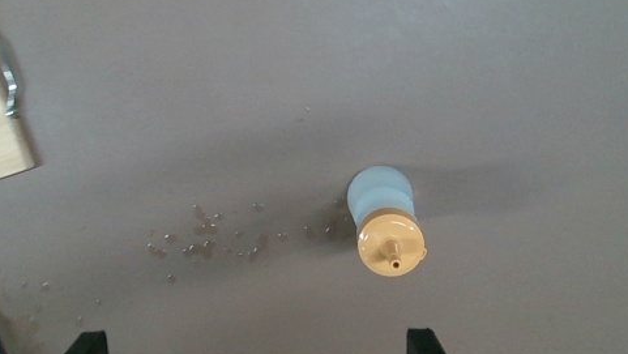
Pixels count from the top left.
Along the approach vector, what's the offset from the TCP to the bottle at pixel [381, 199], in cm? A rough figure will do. ~30 cm.
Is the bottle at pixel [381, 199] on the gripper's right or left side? Right.
